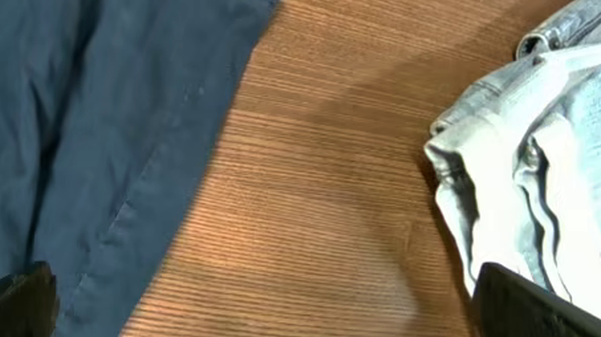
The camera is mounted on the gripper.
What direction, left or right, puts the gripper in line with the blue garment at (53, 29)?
left
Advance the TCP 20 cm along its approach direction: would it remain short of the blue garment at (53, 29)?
Nope.
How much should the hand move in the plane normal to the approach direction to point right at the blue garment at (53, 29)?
9.3 cm to the left / 3.0 cm up.
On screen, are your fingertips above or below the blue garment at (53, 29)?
Below.
